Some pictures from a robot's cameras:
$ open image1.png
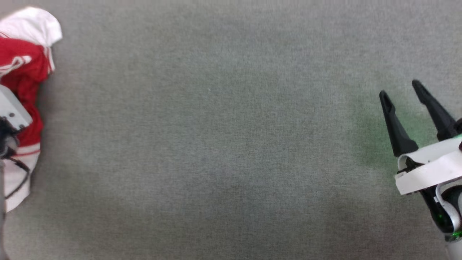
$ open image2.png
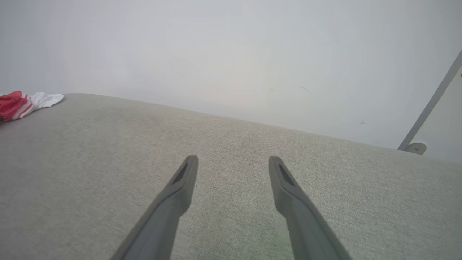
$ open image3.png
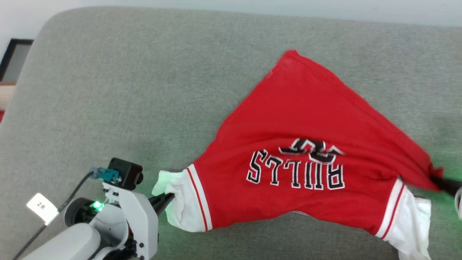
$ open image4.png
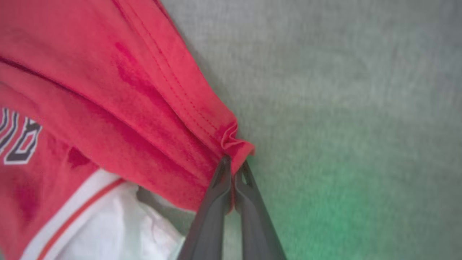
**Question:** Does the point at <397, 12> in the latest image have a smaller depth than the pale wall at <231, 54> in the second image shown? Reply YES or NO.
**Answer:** YES.

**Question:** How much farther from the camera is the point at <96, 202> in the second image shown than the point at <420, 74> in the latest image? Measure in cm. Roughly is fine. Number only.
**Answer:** 11

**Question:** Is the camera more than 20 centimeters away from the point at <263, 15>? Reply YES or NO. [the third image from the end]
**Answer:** YES.

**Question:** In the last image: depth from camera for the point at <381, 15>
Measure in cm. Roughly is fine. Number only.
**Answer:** 8

